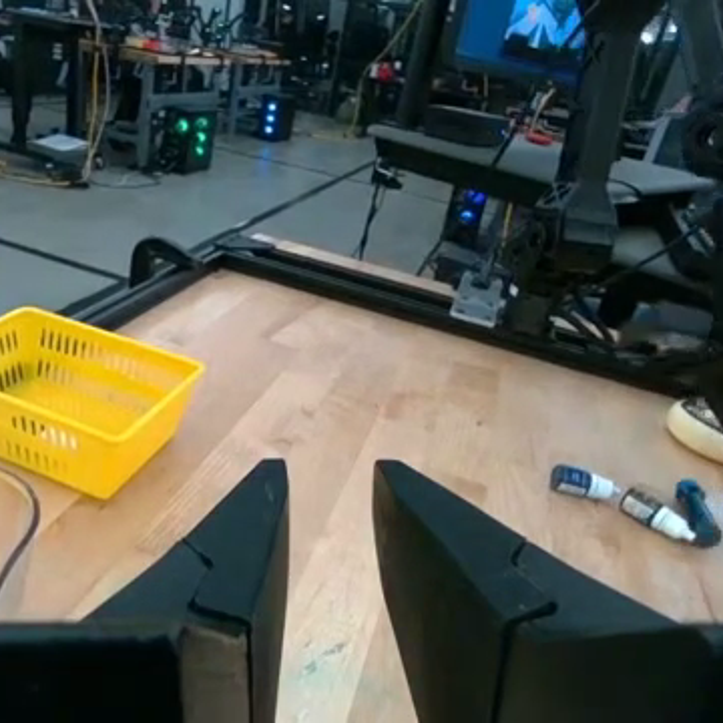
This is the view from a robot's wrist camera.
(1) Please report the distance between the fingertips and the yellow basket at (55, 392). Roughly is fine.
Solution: About 41 centimeters.
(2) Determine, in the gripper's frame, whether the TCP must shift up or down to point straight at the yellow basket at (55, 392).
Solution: Down.
